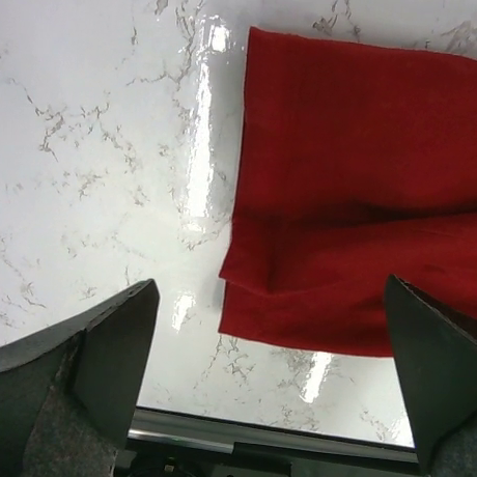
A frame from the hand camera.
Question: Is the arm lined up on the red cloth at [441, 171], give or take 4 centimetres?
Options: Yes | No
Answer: No

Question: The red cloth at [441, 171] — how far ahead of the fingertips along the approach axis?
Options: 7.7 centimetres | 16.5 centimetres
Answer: 7.7 centimetres

